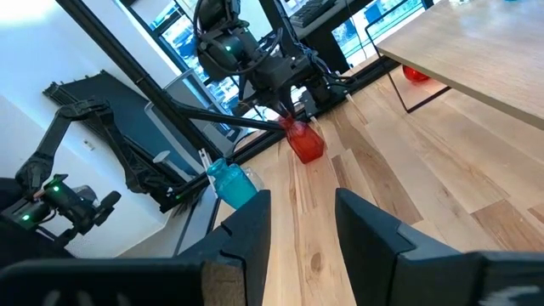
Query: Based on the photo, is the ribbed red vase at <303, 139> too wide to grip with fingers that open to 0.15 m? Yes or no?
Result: no
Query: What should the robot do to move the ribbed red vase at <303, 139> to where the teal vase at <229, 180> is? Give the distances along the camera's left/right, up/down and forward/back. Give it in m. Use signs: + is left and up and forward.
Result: (0.149, -0.082, -0.040)
